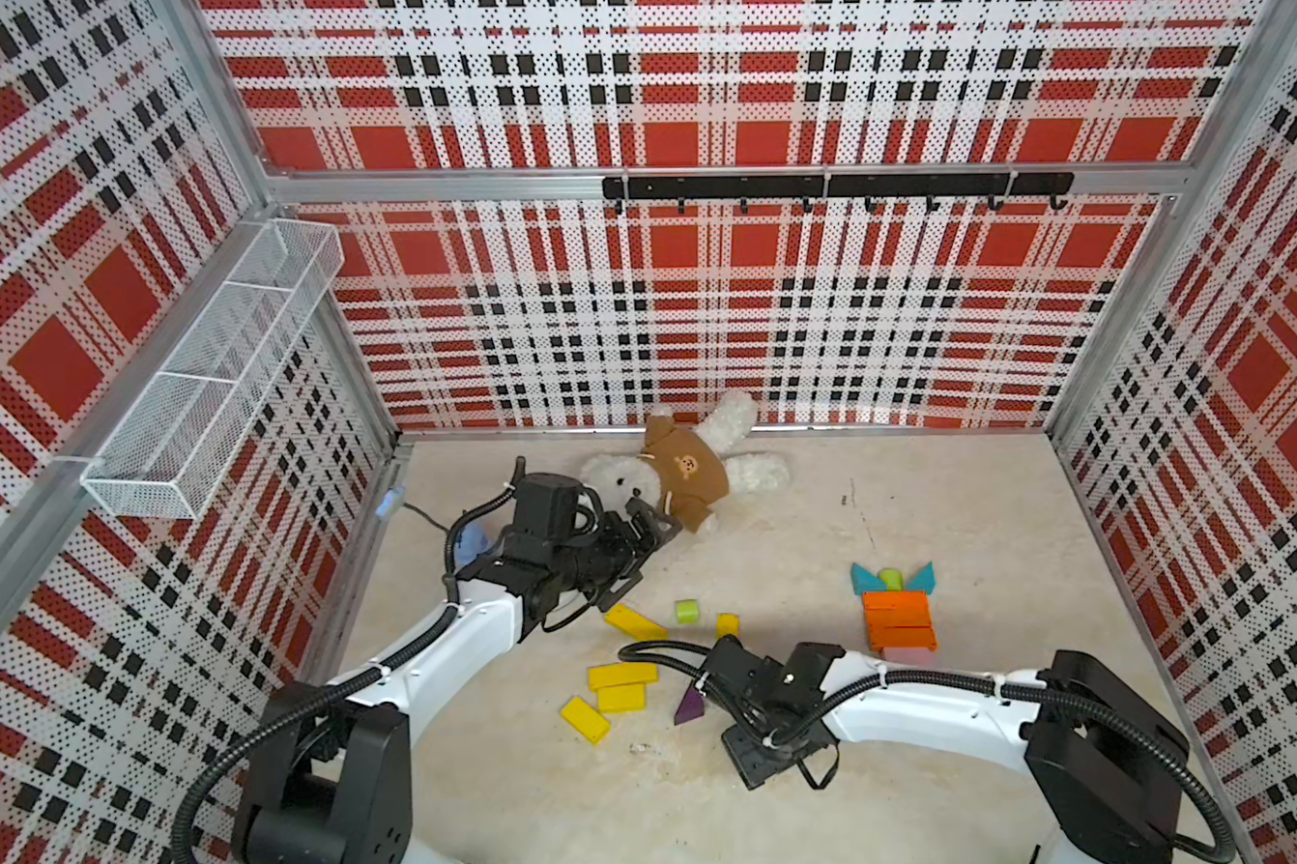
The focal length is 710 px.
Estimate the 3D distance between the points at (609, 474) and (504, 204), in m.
0.397
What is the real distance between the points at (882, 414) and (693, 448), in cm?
38.8
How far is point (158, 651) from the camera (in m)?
0.749
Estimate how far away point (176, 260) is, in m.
0.783
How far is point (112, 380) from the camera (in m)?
0.691
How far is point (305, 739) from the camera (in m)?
0.483
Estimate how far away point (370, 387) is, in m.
1.178
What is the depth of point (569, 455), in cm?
121.3
